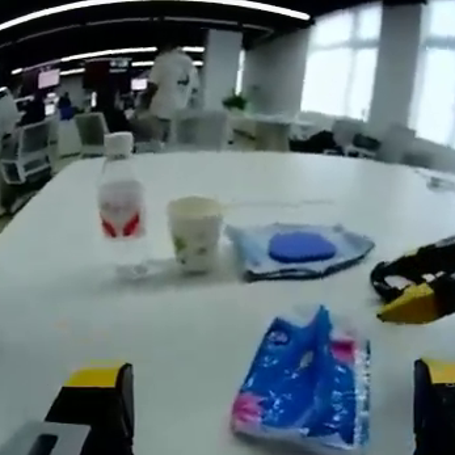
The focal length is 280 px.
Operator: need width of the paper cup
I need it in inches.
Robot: 2.3
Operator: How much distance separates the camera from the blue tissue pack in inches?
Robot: 8.2
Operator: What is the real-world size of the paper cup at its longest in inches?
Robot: 3.9
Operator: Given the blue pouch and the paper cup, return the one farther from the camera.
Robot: blue pouch
